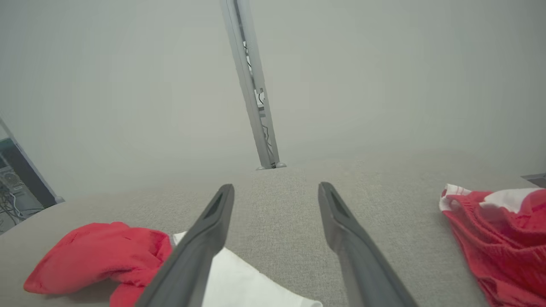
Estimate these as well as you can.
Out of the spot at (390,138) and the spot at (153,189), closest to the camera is the spot at (153,189).
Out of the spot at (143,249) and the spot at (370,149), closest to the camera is the spot at (143,249).
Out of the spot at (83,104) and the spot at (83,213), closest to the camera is the spot at (83,213).
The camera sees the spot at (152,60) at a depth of 630 mm.
